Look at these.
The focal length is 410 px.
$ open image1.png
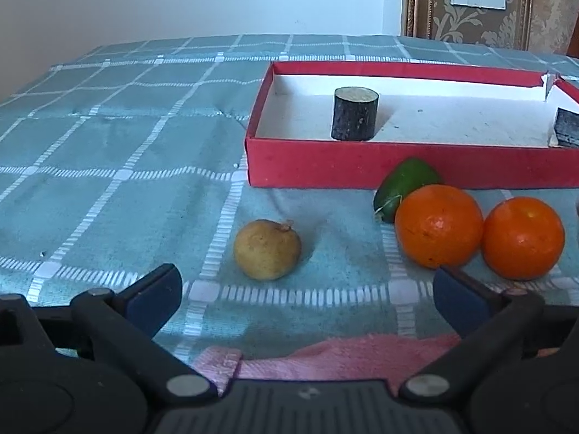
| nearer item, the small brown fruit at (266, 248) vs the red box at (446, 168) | the small brown fruit |
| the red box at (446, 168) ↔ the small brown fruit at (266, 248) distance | 128 mm |
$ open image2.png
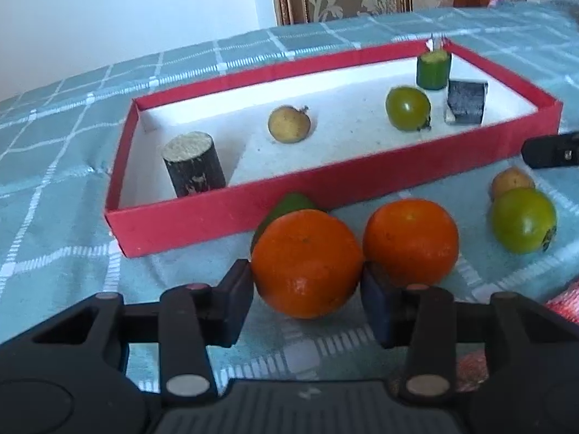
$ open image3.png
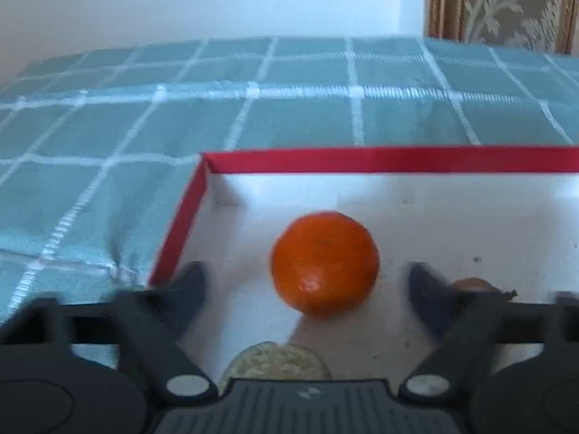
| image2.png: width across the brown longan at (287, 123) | 33 mm |
